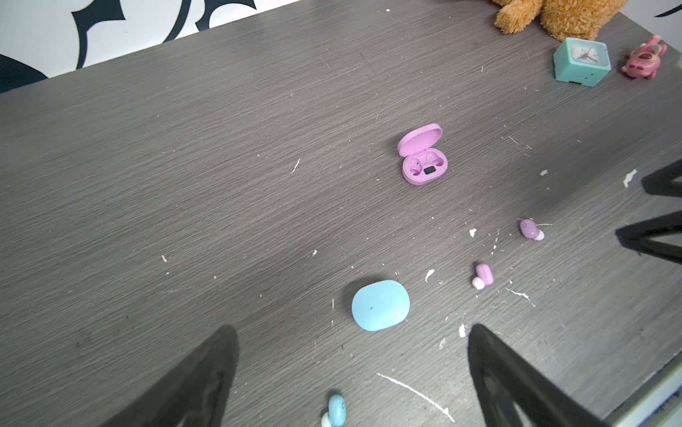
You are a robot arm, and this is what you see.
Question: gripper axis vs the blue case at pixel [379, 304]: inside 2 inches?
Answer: no

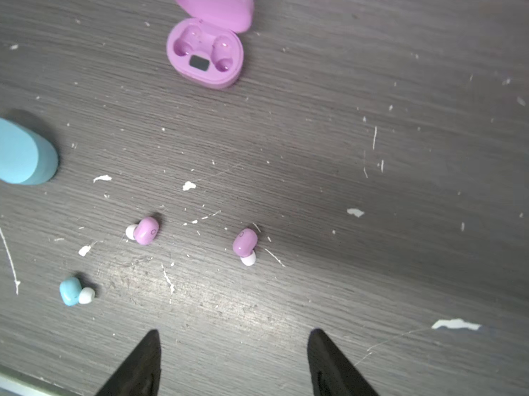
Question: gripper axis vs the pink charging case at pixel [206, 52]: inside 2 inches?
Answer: no

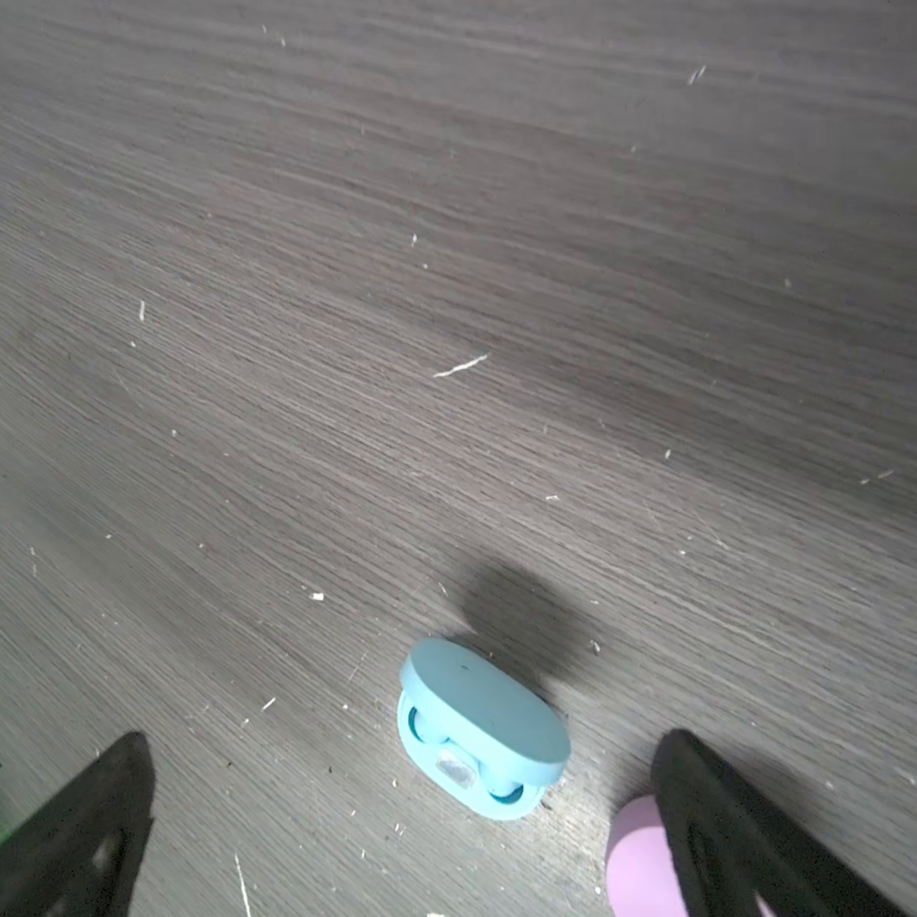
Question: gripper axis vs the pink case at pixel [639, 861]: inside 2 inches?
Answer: no

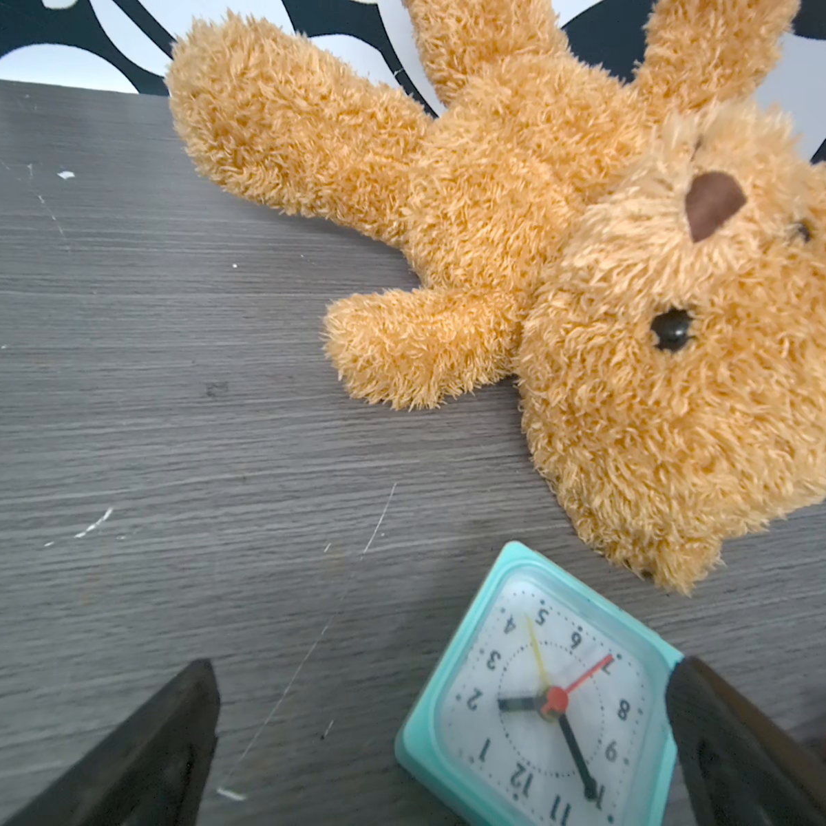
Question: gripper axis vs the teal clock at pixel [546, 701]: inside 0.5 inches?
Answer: no

